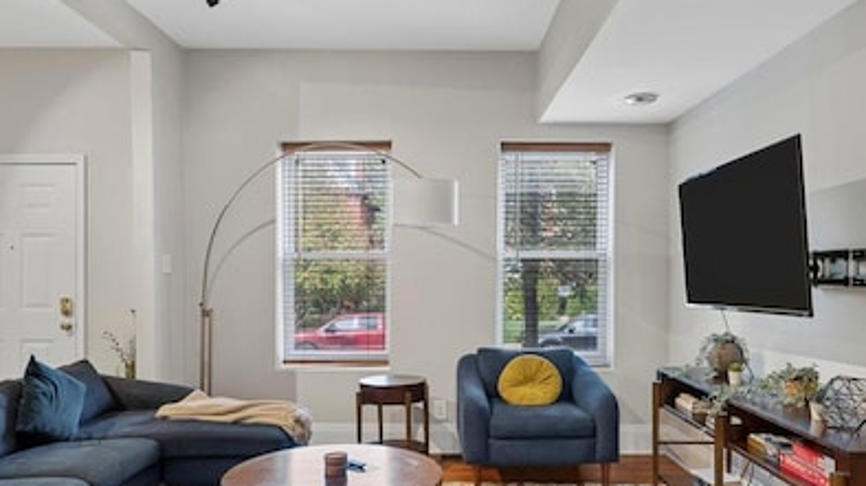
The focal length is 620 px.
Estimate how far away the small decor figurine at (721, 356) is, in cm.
317.6
